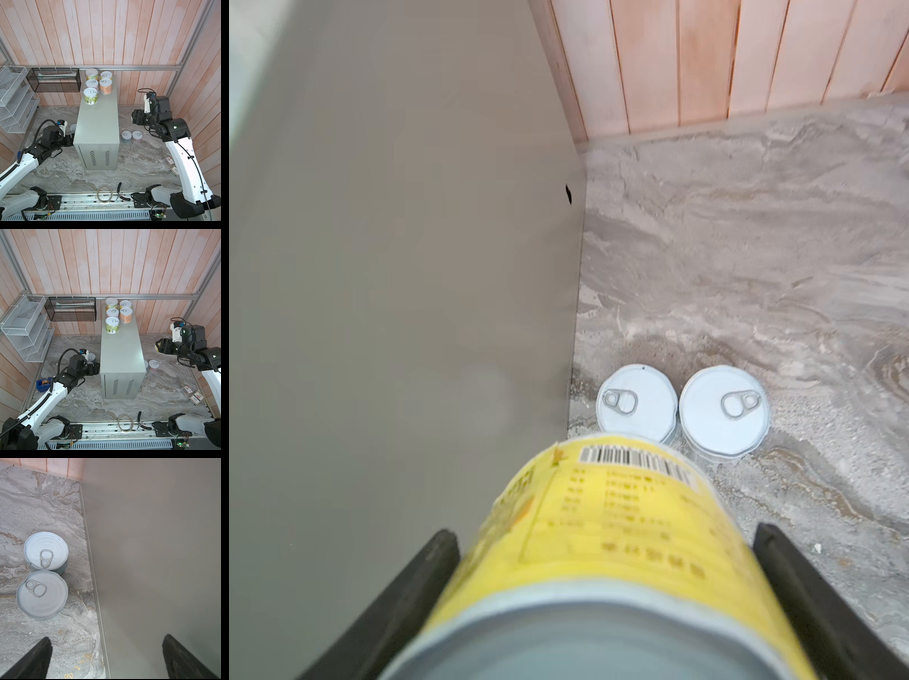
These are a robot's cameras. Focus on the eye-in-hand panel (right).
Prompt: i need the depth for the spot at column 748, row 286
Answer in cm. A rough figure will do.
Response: 41 centimetres

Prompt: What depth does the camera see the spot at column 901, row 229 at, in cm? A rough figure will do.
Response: 38 centimetres

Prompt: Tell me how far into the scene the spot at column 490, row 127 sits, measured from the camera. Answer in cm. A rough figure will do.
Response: 26 centimetres

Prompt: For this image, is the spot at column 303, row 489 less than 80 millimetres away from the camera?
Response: No

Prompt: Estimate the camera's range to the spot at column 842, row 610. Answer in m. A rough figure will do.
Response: 0.06 metres

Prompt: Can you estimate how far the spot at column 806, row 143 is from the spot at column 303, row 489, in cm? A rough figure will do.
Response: 56 centimetres

